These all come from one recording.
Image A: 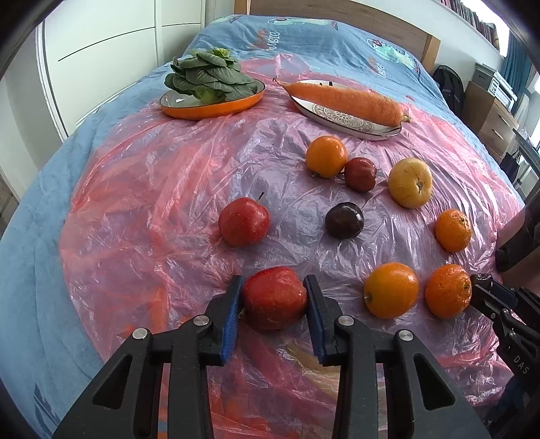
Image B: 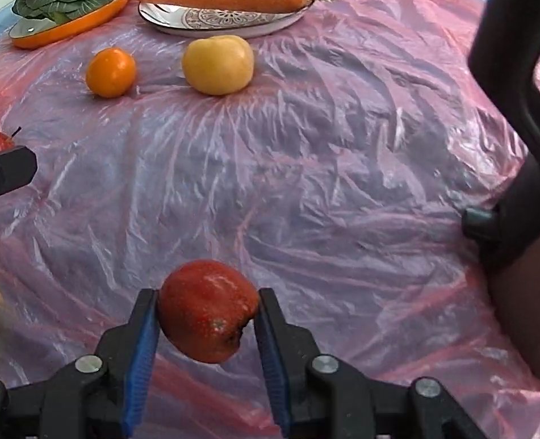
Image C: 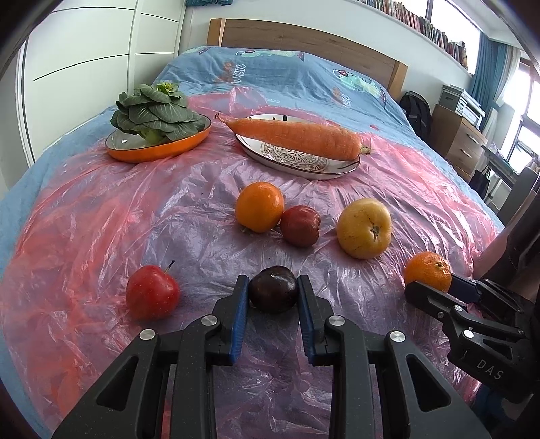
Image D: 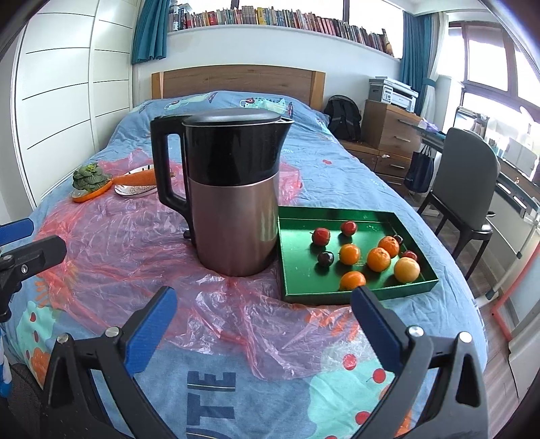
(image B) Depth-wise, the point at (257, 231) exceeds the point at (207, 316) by 0.066 meters.
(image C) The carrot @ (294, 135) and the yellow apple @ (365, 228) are 0.161 meters apart.
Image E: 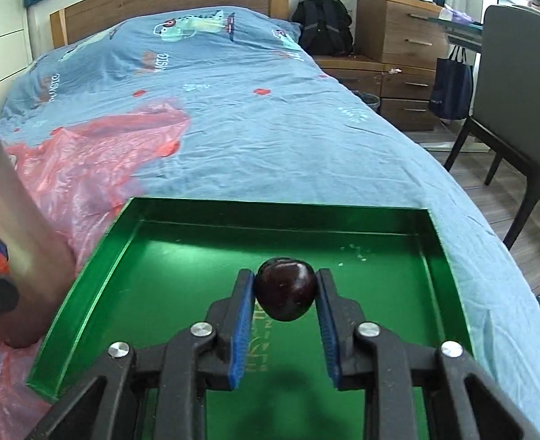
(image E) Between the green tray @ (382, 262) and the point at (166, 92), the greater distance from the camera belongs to the point at (166, 92).
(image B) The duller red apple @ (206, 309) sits 0.100 meters from the camera.
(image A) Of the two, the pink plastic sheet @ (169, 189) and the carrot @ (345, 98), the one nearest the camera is the pink plastic sheet.
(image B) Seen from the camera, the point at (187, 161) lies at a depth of 0.190 meters.
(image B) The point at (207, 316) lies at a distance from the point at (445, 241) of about 0.129 meters.
